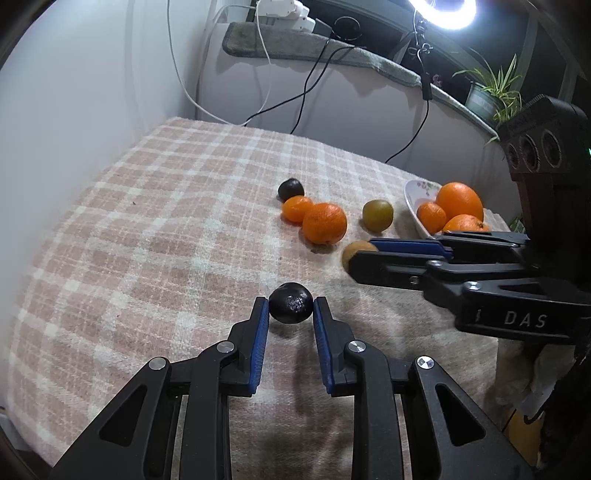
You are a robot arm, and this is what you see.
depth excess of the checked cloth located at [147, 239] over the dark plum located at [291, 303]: 2.8 centimetres
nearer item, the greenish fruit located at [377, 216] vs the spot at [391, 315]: the spot at [391, 315]
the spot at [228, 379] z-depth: 6.6 centimetres
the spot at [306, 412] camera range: 9.9 centimetres
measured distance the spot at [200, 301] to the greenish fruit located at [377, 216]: 17.2 centimetres
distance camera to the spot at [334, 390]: 6.6 centimetres
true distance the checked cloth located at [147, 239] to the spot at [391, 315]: 19.6 centimetres
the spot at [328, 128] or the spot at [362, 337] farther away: the spot at [328, 128]
